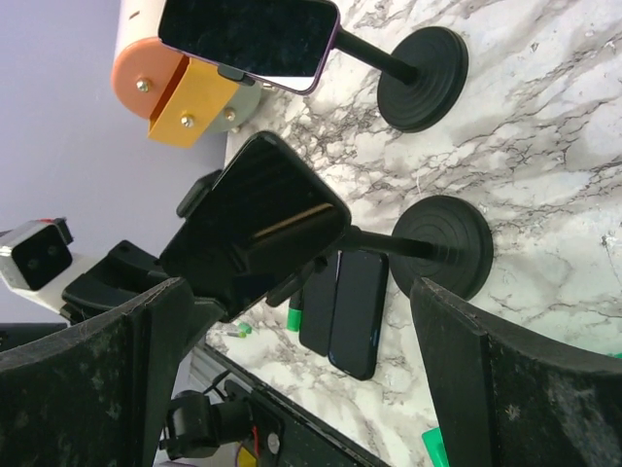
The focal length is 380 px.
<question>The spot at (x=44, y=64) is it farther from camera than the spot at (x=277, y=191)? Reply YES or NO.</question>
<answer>YES.</answer>
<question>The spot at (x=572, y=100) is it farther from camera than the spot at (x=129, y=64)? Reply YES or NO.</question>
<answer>NO.</answer>
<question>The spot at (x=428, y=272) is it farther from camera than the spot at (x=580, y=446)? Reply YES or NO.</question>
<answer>YES.</answer>
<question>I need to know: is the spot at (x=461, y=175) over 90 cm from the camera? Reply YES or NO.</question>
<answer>NO.</answer>
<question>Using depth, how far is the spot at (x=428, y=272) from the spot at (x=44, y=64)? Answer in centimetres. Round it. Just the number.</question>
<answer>77</answer>
